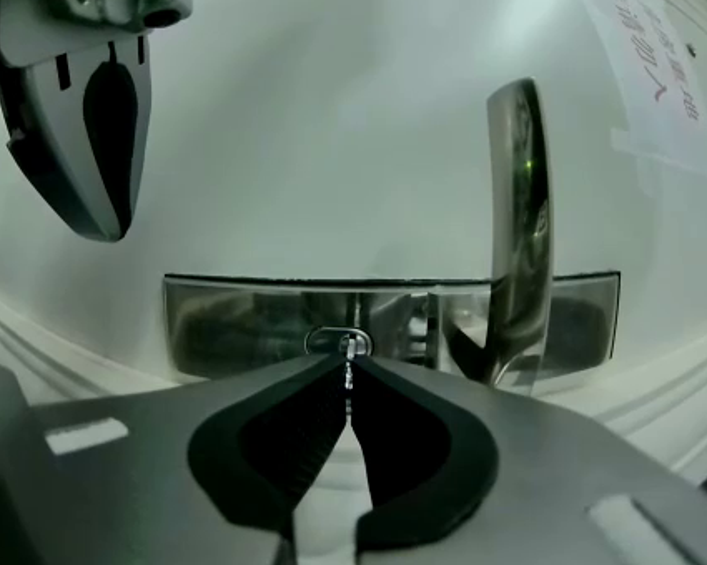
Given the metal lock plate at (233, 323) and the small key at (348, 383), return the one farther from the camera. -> The metal lock plate
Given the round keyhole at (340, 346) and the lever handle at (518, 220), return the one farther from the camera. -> The round keyhole
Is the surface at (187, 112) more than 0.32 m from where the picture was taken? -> No
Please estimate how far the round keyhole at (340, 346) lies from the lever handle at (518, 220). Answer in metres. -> 0.111 m
